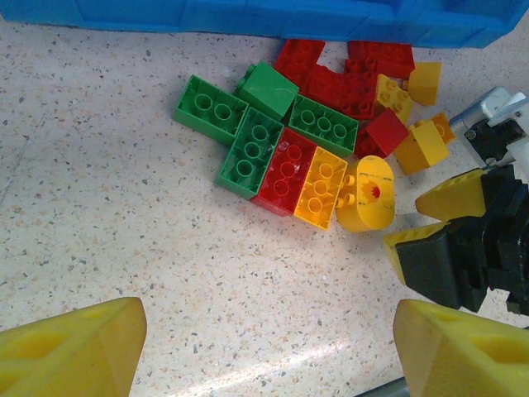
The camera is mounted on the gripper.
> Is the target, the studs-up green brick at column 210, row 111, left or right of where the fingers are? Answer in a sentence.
The lateral correction needed for the studs-up green brick at column 210, row 111 is to the left.
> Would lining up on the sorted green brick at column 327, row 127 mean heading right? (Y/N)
Y.
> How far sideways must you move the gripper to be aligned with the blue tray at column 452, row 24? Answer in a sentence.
The left/right gap between the gripper fingers and the blue tray at column 452, row 24 measures 18.1 cm right.
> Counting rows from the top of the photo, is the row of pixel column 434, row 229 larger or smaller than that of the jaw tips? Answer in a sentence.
The row number is smaller for pixel column 434, row 229.
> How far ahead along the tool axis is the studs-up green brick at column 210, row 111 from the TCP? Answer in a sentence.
Projected onto the approach axis, the distance from the fingertips to the studs-up green brick at column 210, row 111 comes to 18.0 cm.
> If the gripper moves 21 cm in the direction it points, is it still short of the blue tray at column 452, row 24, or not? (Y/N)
Y.
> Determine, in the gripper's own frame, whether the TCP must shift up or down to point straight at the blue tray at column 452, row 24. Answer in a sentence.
In the end effector's frame, pointing straight at the blue tray at column 452, row 24 requires the gripper to move up.
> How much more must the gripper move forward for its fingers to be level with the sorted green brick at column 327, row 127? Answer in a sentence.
Along the tool axis, the sorted green brick at column 327, row 127 sits beyond the tool tip by 20.8 cm.
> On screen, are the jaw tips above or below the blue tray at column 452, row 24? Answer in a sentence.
In the photo, the jaw tips are below the blue tray at column 452, row 24.
